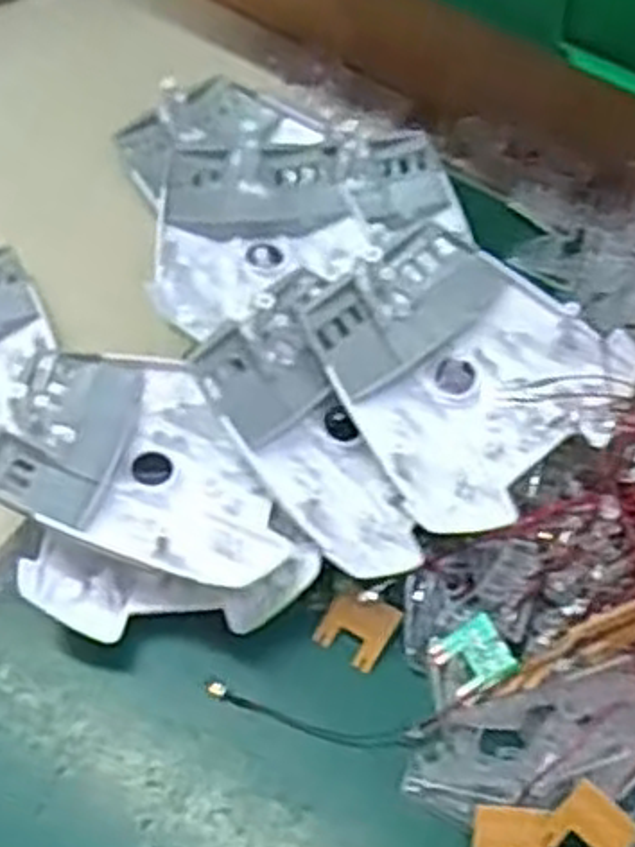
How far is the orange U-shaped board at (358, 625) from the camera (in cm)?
40.5
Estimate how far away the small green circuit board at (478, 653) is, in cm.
39.4
